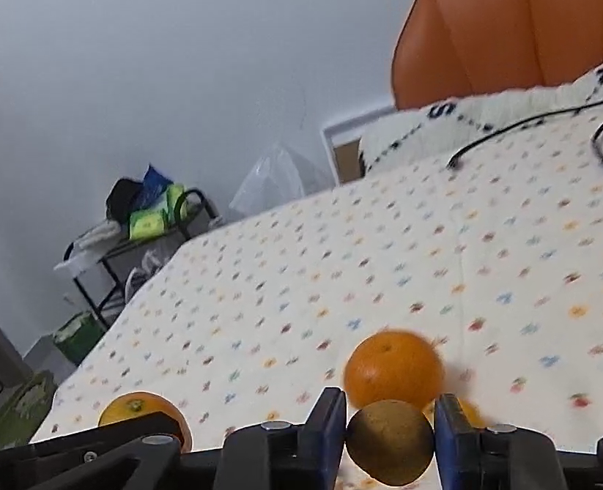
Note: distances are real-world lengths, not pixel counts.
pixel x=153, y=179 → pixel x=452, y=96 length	133.2 centimetres
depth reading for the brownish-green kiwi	11.5 centimetres
